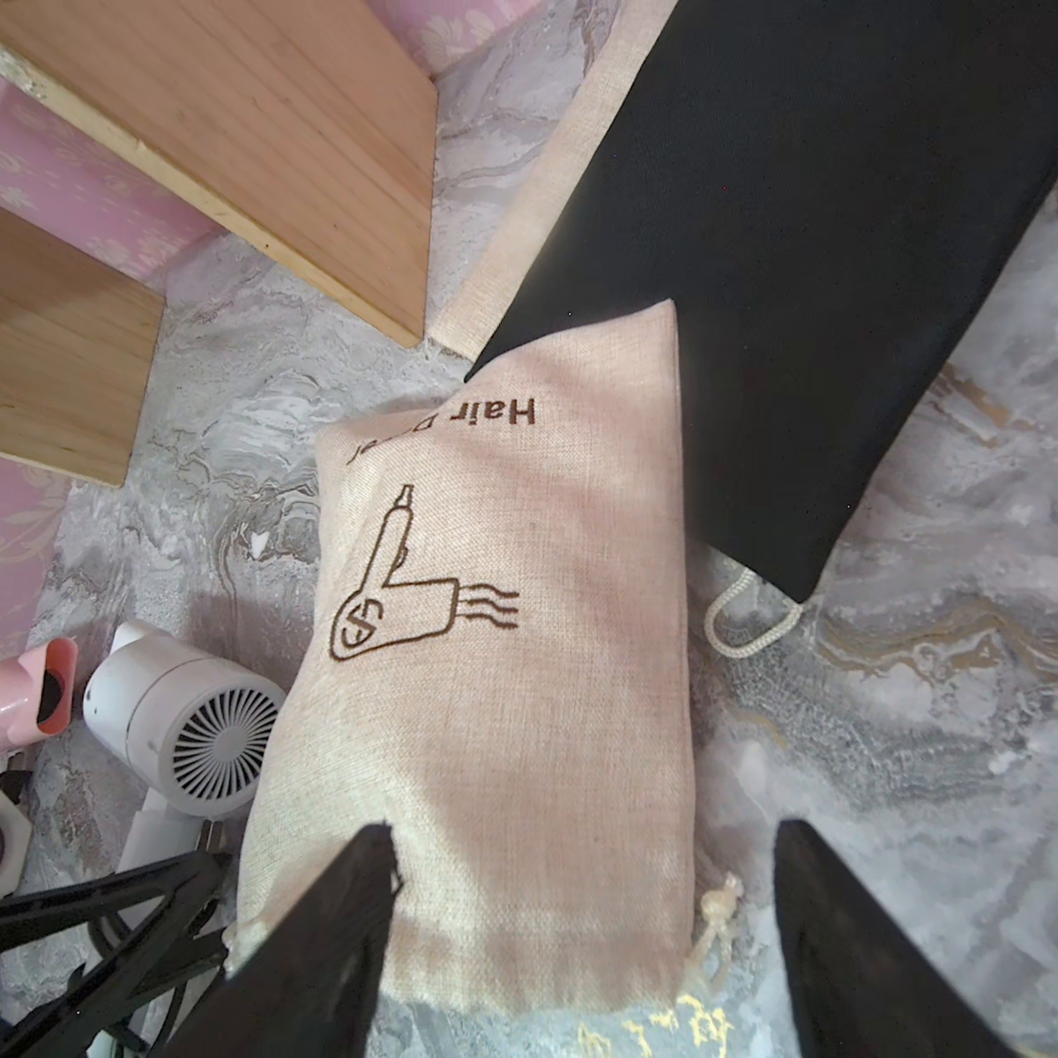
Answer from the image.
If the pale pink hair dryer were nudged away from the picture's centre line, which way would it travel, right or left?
left
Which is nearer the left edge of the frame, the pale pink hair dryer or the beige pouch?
the pale pink hair dryer
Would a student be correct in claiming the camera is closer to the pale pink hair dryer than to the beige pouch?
no
